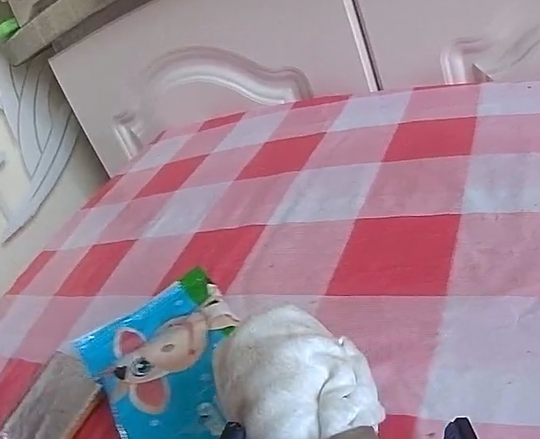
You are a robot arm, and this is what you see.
Q: Quick one: depth of point x=401, y=313? [millimeters]
A: 183
Q: Quick one: depth of point x=530, y=79? [millimeters]
A: 326
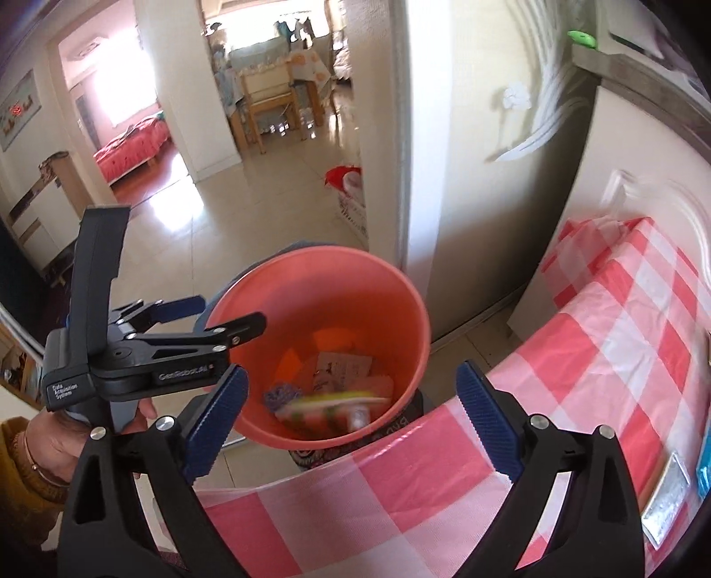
Q: Quick one: depth of point x=288, y=164? [millimeters]
A: 1632
Q: Quick one: depth of point x=497, y=183? [millimeters]
A: 384
